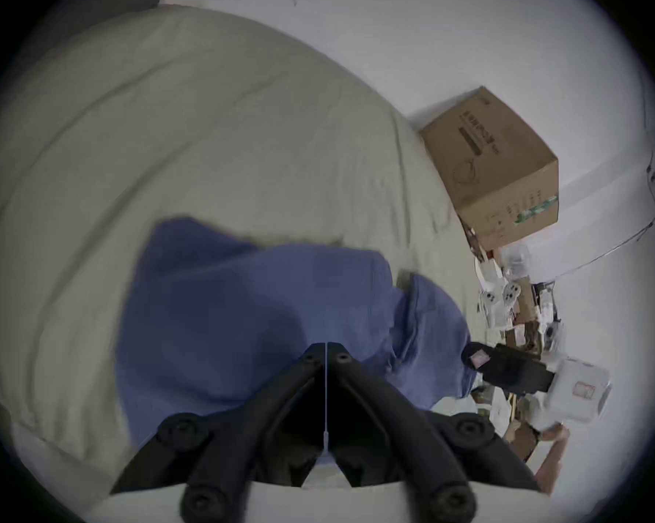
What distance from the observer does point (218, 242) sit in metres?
0.136

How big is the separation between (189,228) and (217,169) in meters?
0.065

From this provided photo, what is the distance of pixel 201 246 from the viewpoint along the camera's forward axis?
12.8cm

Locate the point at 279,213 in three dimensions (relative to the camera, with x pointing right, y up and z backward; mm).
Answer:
(-44, 44, -182)

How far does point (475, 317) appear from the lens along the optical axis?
0.461 meters

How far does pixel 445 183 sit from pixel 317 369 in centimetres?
93.4

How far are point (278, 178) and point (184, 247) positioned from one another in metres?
0.116

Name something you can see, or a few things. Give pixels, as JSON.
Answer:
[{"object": "shirt", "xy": [259, 320]}]

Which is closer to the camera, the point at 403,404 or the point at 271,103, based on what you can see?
the point at 403,404

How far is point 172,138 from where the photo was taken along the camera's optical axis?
13.4 centimetres

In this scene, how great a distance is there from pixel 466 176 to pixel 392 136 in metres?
0.422

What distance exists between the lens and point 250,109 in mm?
207

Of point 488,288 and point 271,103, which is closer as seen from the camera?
point 271,103

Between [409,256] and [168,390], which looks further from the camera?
[409,256]

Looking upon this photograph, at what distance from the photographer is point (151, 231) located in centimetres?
11.0

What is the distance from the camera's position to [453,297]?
0.375 metres

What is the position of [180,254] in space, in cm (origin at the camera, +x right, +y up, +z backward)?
(-9.8, 0.4, -11.6)

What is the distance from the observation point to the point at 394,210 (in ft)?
1.057
